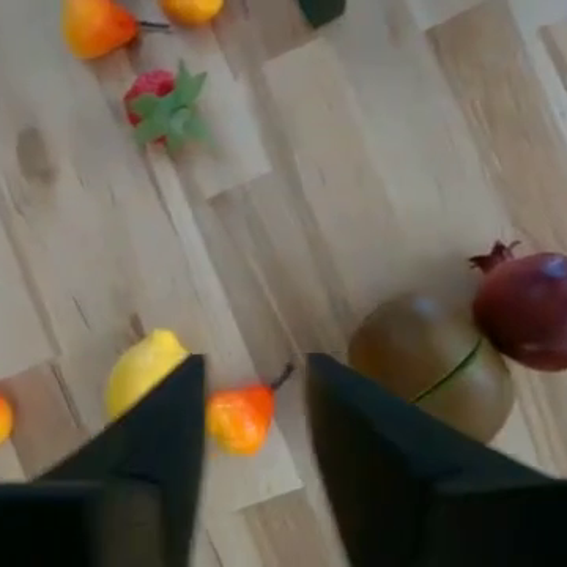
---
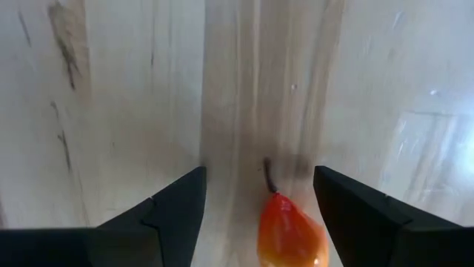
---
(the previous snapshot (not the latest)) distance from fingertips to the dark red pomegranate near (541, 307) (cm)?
13.9
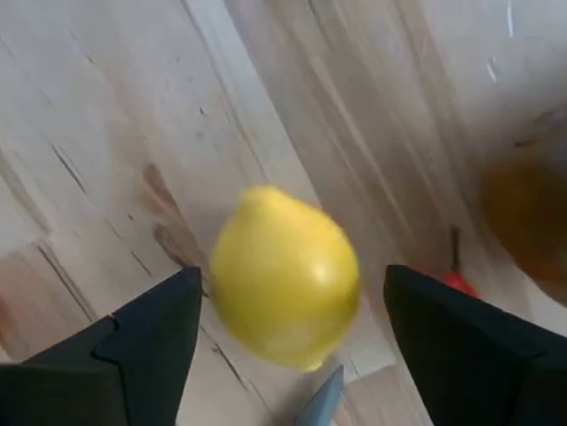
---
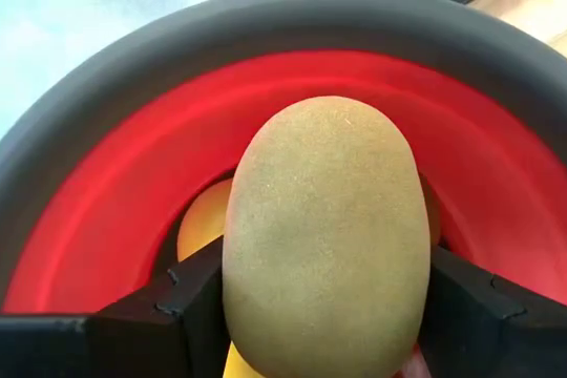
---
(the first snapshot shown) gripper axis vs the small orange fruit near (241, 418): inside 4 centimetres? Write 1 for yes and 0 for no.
0
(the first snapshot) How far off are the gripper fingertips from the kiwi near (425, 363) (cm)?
11.2
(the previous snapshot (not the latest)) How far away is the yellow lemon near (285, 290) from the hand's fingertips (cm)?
1.1
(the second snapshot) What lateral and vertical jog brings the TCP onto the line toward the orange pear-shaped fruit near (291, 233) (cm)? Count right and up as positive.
(+1.0, -1.7)
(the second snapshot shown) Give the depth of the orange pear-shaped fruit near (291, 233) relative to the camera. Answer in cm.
9.7
